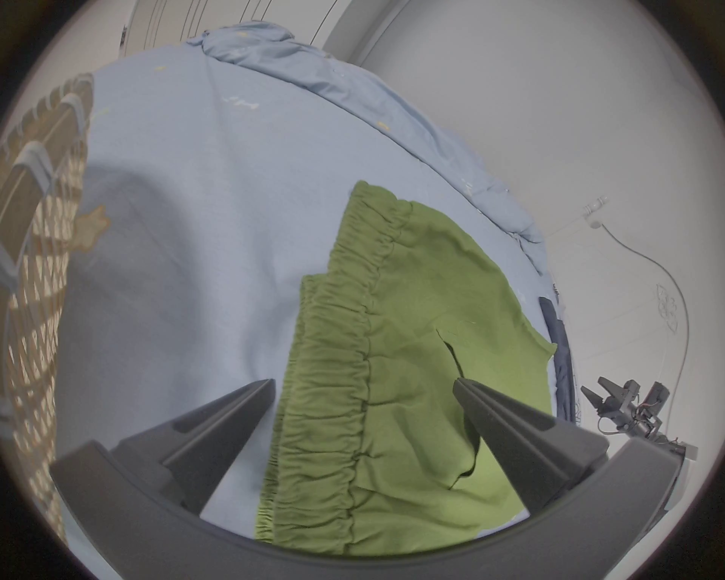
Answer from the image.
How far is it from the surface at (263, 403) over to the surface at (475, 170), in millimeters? 616 mm
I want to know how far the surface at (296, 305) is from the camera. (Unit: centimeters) 10.9 cm
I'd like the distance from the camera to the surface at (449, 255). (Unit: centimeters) 12.8 cm
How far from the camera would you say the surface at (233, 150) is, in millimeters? 126 mm
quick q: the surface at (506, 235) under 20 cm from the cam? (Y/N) N
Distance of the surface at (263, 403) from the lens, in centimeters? 7.4 cm
